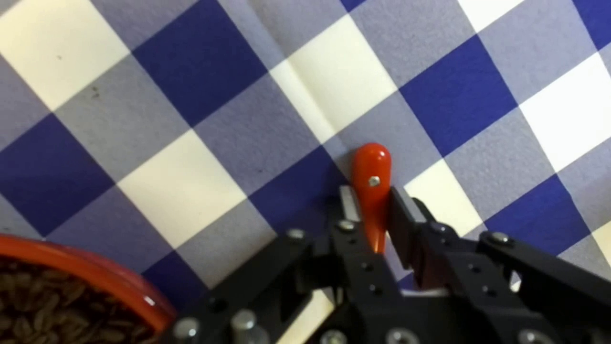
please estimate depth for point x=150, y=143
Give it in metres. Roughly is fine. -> about 0.16 m
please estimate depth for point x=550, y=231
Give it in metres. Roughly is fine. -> about 0.18 m
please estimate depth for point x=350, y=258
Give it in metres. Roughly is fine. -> about 0.10 m
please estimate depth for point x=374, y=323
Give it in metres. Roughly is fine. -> about 0.07 m
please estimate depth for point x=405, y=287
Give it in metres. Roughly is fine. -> about 0.13 m
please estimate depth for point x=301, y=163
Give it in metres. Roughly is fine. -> about 0.16 m
